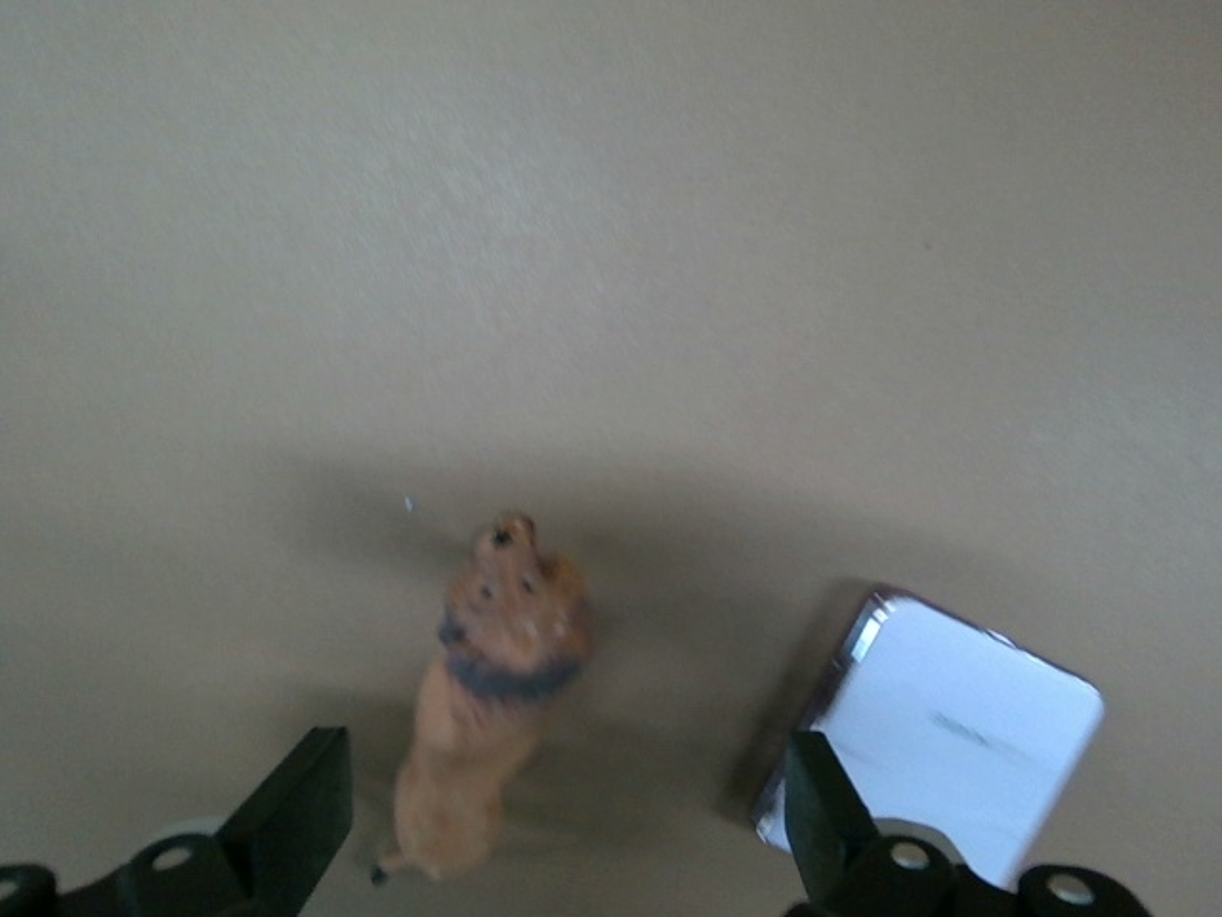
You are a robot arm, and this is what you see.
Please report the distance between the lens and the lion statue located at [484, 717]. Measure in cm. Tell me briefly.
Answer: Along the camera's viewing axis, the lion statue located at [484, 717] is 18.0 centimeters out.
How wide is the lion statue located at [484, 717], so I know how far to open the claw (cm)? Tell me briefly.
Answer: In reality, the lion statue located at [484, 717] is 3.4 centimeters wide.
